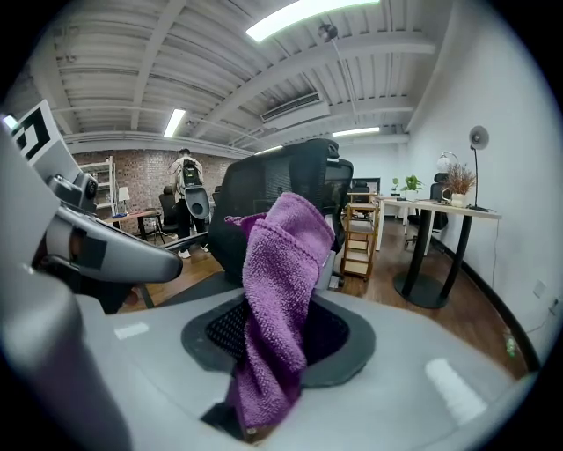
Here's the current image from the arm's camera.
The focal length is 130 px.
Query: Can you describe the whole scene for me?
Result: This is a fisheye view of an office-like room with a white beamed ceiling, a brick wall at the back and a wooden floor. A purple cloth is in the foreground near grey gripper parts, with a black mesh office chair behind it. A person stands in the background on the left, and a table with a lamp and plants is on the right.
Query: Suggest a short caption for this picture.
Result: Wide-angle view of a robot workspace
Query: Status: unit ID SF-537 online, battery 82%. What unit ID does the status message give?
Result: The unit ID is SF-537.
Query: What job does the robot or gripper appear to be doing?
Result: It seems to be handling a purple cloth near an office chair.
Query: Please compare the point at (x=262, y=103) and the cloth at (x=281, y=265) and say which is nearer to the camera.
Result: The cloth at (x=281, y=265)
Query: The point at (x=315, y=250) — depth in cm?
Result: 8.9cm
Query: Distance of the point at (x=283, y=159) from the lens in cm?
Result: 43.3cm
